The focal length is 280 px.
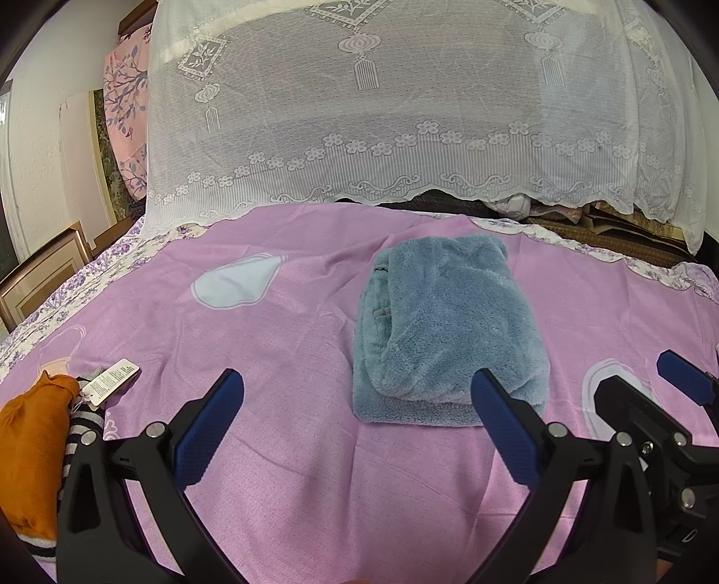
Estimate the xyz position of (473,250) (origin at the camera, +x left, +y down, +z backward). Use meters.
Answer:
(-0.138, -0.053, -0.303)

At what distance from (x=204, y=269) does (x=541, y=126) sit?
778mm

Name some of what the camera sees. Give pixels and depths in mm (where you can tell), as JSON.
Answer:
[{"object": "orange garment", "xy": [31, 449]}, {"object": "blue-grey fleece garment", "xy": [445, 333], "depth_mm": 217}, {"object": "white lace cover", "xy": [404, 112]}, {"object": "paper tag", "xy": [112, 380]}, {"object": "pink bedsheet", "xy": [269, 333], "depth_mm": 318}]

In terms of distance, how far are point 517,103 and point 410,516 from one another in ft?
2.407

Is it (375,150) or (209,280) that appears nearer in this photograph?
(209,280)

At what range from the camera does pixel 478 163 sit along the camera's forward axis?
1.815ft

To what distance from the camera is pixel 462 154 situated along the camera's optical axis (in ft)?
1.825

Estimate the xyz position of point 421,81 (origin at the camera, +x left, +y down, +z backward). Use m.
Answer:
(-0.148, -0.490, -0.478)

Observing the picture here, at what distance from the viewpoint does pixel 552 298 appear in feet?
1.117

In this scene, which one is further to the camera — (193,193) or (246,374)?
(193,193)

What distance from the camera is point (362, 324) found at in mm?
280

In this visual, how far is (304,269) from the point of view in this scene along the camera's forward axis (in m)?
0.404

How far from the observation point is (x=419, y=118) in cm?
53.5

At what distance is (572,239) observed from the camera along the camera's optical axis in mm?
521

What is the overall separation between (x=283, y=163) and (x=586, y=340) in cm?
75.4

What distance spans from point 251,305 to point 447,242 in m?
0.268

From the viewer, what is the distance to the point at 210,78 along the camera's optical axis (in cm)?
51.6

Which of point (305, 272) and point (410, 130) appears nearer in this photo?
point (305, 272)
